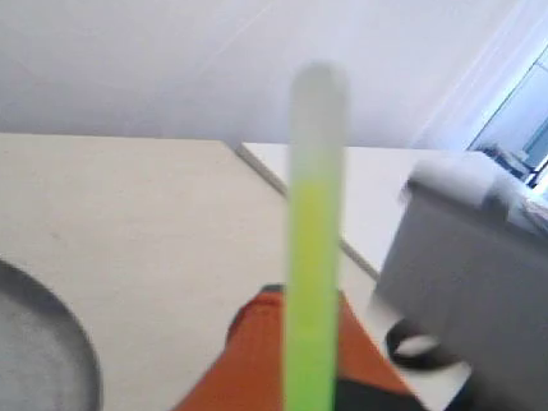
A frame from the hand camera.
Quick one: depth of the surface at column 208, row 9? About 34.6 inches.
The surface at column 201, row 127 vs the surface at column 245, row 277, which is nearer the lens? The surface at column 245, row 277.
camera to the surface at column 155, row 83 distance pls About 35.9 inches.
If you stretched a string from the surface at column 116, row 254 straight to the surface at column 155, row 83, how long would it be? About 14.0 inches.
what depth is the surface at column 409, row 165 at About 64.2 inches.
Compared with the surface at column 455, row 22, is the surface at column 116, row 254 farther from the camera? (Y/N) N.
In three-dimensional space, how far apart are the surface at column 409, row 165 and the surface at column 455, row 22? About 15.0 inches.
